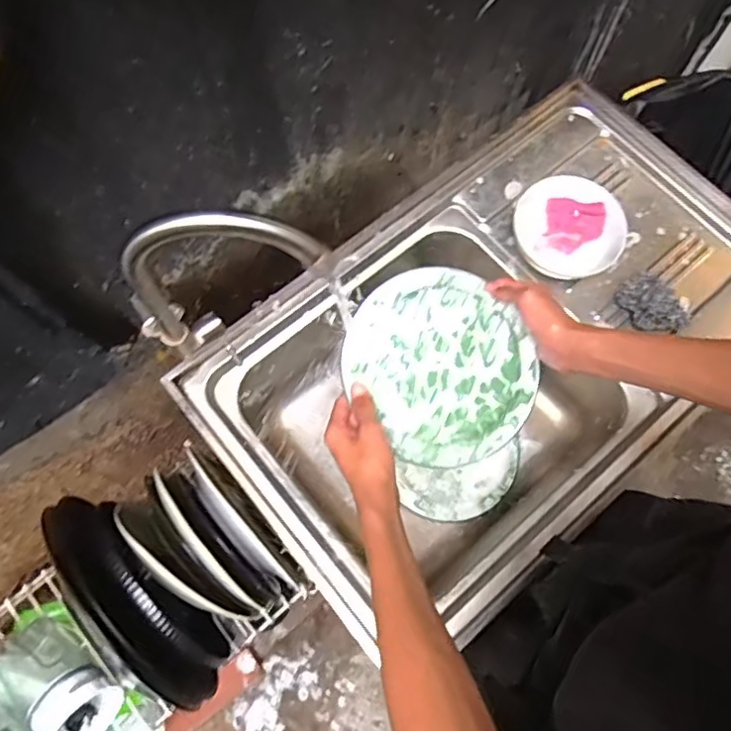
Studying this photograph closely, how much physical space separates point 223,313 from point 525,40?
1.839 ft

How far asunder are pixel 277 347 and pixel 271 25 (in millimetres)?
379

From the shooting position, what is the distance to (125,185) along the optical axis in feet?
1.775

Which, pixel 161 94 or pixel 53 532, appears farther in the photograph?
pixel 53 532

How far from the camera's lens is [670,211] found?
837mm

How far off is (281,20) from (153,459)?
805 mm

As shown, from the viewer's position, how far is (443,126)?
2.735ft

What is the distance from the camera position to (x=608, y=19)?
0.916 metres

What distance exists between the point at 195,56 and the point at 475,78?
455 mm

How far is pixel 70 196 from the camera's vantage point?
19.86 inches

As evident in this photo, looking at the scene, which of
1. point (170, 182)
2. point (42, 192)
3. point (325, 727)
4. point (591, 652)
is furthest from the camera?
point (325, 727)

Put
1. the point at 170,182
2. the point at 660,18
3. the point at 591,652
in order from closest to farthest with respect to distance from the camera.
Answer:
the point at 591,652, the point at 170,182, the point at 660,18

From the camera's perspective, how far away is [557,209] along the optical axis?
2.623 ft

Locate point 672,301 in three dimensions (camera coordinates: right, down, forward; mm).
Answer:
(393, -82, 750)

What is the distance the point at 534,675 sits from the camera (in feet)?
1.521

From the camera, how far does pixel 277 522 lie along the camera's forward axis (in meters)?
0.690

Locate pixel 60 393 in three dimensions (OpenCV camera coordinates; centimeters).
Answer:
(-37.7, 3.5, 72.3)

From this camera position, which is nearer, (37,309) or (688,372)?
(688,372)

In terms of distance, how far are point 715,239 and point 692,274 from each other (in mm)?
67

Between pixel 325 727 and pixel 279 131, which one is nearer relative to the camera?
pixel 279 131

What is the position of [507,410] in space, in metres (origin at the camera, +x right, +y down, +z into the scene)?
(0.150, 0.048, 0.616)

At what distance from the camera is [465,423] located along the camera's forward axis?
0.598 meters

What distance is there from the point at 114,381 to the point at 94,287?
213mm
